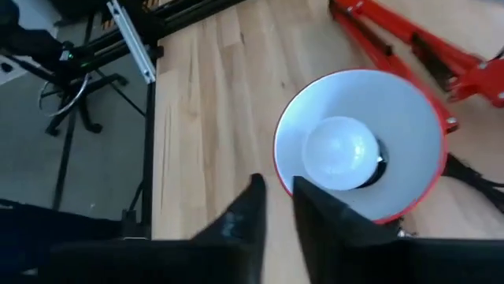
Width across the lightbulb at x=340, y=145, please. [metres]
About 0.05 m.
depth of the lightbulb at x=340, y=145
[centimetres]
Maybe 19 cm.
